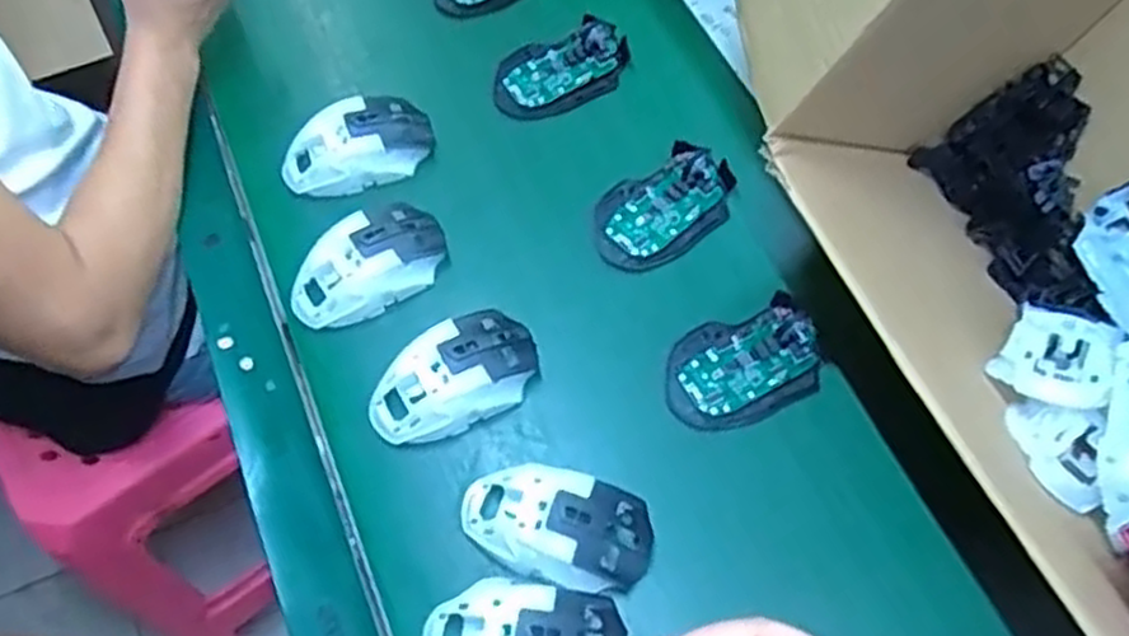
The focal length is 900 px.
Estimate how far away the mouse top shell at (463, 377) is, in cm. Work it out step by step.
Edges: (369, 419), (532, 336)
True size: about 12.1 cm
Size in pixels = sqrt((532 - 369)^2 + (419 - 336)^2) = 183 px
Depth = focal length * true size / size in pixels = 900 * 12.1 / 183 = 59.5 cm
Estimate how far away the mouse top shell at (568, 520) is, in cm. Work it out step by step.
Edges: (463, 496), (652, 553)
True size: about 12.0 cm
Size in pixels = sqrt((652 - 463)^2 + (553 - 496)^2) = 197 px
Depth = focal length * true size / size in pixels = 900 * 12.0 / 197 = 54.8 cm
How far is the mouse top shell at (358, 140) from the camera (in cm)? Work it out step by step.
Edges: (281, 167), (431, 121)
True size: about 11.9 cm
Size in pixels = sqrt((431 - 281)^2 + (167 - 121)^2) = 157 px
Depth = focal length * true size / size in pixels = 900 * 11.9 / 157 = 68.2 cm
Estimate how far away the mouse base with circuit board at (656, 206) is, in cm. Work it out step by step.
Edges: (599, 254), (727, 162)
True size: about 11.6 cm
Size in pixels = sqrt((727 - 599)^2 + (254 - 162)^2) = 158 px
Depth = focal length * true size / size in pixels = 900 * 11.6 / 158 = 66.1 cm
